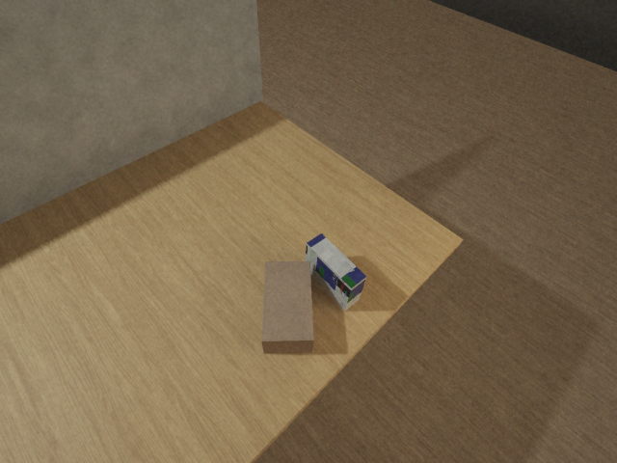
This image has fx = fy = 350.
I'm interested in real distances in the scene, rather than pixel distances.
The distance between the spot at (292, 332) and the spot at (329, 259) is 174 mm.
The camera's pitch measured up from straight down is 37°.
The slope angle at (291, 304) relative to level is 0°.
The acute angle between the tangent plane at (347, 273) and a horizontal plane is 0°.
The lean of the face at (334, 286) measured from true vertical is 0°.
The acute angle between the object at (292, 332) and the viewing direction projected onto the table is 6°.
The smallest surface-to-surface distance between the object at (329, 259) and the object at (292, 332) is 8 mm.
